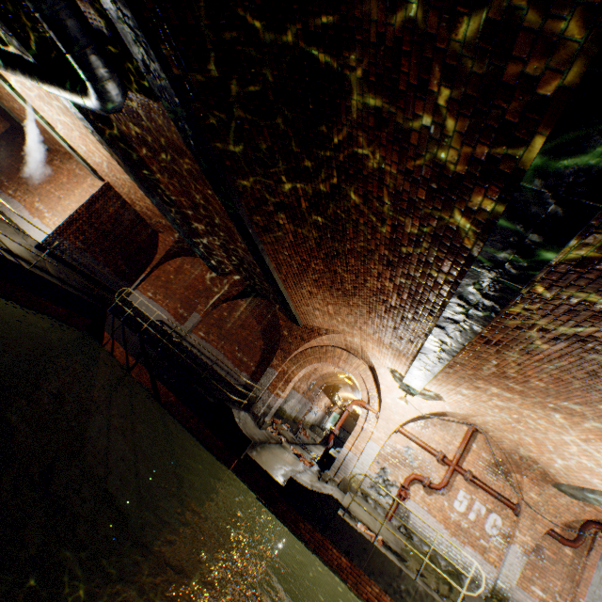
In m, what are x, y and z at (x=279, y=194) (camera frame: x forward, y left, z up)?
(5.54, 0.39, 1.97)

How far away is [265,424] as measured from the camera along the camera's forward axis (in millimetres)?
12672

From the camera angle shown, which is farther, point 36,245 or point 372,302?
point 36,245

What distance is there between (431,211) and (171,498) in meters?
11.4

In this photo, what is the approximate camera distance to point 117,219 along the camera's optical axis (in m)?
14.3

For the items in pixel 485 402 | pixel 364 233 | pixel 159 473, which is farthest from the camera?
pixel 159 473

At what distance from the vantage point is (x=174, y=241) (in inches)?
624

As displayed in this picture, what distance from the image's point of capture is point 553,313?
366cm

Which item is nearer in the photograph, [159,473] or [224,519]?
[224,519]

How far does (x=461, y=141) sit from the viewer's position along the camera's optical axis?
2.67 meters

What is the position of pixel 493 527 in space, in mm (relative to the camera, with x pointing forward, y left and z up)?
(9758, -6236, -7334)

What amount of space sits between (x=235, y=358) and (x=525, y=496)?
11.6 metres

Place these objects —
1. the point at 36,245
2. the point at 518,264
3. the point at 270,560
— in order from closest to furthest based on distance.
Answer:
the point at 518,264, the point at 270,560, the point at 36,245

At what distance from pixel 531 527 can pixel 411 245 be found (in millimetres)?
10849

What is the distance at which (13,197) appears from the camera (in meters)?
14.1

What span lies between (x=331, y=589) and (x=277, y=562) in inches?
62.7

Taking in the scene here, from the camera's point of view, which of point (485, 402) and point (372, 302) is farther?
point (485, 402)

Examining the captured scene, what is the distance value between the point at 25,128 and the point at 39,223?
5.17 meters

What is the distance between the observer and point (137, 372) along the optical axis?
12.0 metres

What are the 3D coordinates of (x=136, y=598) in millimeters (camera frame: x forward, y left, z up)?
(8094, 4414, -8005)

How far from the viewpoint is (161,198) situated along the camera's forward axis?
33.1ft

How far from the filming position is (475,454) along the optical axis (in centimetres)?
1066

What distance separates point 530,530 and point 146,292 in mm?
18857
